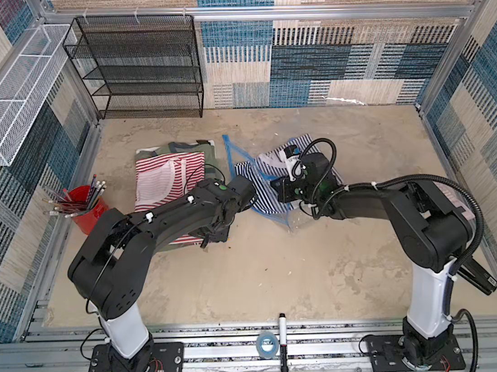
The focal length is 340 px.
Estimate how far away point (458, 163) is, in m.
1.082
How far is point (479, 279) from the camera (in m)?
0.832
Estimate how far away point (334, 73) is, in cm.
116.2
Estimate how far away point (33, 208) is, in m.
0.910
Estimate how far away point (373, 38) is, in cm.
105.9
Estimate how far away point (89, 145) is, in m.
1.206
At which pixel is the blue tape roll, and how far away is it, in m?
(266, 336), 0.775 m
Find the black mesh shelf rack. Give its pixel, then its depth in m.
(136, 63), 1.112 m
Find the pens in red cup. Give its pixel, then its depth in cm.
(66, 207), 87.1 cm
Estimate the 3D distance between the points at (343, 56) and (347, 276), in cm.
66.7
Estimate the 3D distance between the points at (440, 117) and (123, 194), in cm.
106.9
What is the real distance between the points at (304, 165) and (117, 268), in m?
0.482
